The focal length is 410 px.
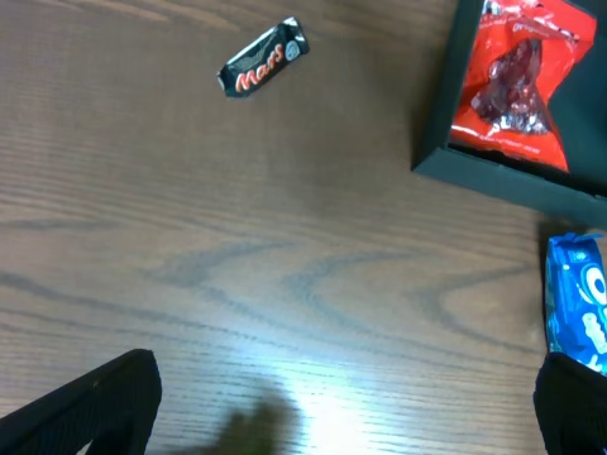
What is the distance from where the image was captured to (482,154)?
321mm

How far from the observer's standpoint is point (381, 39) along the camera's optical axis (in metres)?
0.363

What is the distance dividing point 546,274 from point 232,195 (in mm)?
275

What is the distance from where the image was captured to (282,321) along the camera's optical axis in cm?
34.7

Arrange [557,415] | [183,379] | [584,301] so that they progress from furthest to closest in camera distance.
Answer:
[183,379], [584,301], [557,415]

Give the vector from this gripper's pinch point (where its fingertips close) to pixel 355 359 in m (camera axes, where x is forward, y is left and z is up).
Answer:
(0.248, -0.036, -0.077)

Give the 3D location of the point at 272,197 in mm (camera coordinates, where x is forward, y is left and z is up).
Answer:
(355, 25, 25)

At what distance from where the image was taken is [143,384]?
9.4 cm

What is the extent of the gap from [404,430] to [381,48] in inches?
13.09

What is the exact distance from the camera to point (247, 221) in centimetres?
35.4

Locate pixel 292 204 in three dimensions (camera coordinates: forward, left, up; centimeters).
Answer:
(35.4, 0.8, 2.0)

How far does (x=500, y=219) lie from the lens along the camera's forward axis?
348mm

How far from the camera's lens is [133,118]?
0.362 meters

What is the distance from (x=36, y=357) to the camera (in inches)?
13.76

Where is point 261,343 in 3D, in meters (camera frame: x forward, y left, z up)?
(0.346, 0.034, -0.096)

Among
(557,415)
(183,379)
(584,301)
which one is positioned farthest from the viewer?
(183,379)

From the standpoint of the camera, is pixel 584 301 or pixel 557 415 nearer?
pixel 557 415

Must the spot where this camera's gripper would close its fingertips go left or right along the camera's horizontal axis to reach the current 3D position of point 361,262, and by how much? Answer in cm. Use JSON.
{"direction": "right", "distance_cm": 4.1}

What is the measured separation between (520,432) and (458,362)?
0.082 m

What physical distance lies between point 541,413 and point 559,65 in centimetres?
32.9

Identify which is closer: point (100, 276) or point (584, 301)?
point (584, 301)

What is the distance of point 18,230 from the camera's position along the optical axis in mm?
358

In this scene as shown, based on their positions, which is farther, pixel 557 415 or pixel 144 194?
pixel 144 194

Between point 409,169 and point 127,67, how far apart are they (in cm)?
25.8

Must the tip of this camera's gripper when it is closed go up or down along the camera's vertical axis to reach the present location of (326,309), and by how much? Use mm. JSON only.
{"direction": "down", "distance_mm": 35}

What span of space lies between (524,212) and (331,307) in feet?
0.622

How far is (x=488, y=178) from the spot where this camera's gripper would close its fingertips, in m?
0.253
